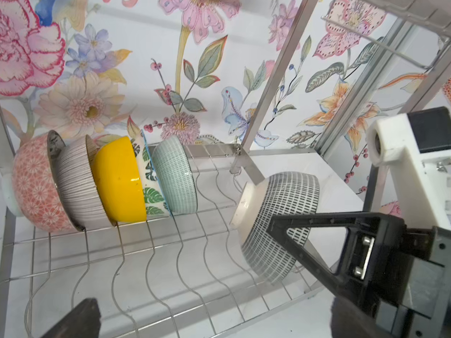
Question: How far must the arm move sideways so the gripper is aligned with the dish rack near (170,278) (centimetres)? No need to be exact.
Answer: left by 6 cm

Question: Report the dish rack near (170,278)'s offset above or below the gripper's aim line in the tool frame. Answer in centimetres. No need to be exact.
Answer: down by 17 cm

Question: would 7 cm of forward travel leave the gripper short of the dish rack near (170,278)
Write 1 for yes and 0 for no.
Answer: 1

